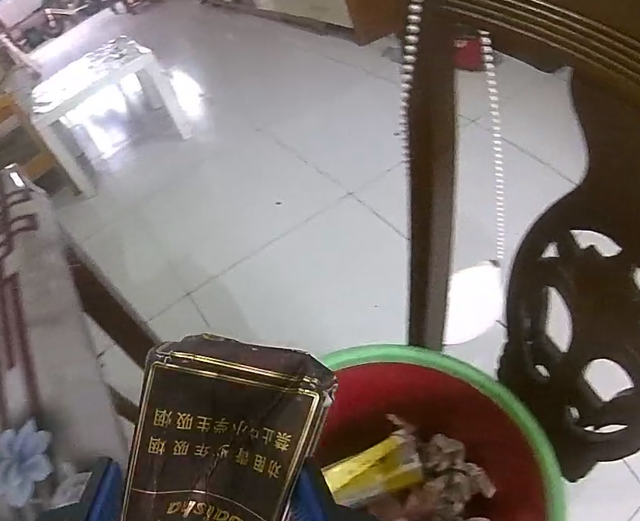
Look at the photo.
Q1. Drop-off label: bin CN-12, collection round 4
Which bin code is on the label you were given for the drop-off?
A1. CN-12

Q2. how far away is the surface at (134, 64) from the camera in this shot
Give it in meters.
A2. 1.66

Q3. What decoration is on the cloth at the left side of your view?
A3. It has dark red line patterns and a pale blue flower on a light background.

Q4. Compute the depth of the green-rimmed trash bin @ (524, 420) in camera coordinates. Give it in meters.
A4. 0.30

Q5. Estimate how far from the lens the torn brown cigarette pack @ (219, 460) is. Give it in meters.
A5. 0.11

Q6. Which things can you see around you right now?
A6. I can see a dark cigarette pack, a bin with crumpled rubbish in it, a carved wooden chair, a string of beads, a small white table and a patterned cloth.

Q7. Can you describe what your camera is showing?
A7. A worn dark pack with gold lettering is held near a red bin with a green rim, beside a carved wooden chair on a shiny tiled floor.

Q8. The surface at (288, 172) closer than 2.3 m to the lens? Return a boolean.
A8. true

